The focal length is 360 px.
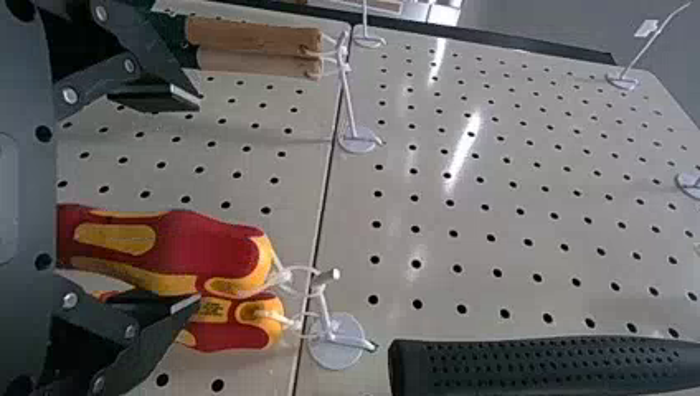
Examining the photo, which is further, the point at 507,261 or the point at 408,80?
the point at 408,80

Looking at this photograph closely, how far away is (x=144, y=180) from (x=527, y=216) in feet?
1.008

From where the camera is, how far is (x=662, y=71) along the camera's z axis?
3.308 feet

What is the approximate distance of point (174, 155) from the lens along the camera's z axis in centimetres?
29.1

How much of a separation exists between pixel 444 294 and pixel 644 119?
1.178ft

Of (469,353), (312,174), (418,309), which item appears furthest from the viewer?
(312,174)

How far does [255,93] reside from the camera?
1.160 ft

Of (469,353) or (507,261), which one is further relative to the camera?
(507,261)

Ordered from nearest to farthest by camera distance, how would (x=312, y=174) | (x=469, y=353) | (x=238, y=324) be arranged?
(x=469, y=353), (x=238, y=324), (x=312, y=174)

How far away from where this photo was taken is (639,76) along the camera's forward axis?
1.563 feet

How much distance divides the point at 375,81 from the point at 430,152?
11.4cm

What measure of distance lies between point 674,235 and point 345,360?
0.305m

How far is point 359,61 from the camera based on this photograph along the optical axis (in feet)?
1.347

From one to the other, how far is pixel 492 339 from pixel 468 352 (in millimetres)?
98

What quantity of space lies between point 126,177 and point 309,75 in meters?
0.160

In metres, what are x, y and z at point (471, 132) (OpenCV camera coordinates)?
(0.116, -0.064, 0.359)

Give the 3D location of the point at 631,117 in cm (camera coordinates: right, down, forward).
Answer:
(32.1, -9.1, 41.3)

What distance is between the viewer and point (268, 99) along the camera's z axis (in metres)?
0.349

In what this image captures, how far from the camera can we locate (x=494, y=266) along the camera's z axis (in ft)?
0.866

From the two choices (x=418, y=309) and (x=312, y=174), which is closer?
(x=418, y=309)

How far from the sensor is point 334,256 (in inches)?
9.95

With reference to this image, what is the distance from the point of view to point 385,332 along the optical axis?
0.732 feet

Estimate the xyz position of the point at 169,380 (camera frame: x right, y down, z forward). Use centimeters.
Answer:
(-10.0, 9.9, 19.1)
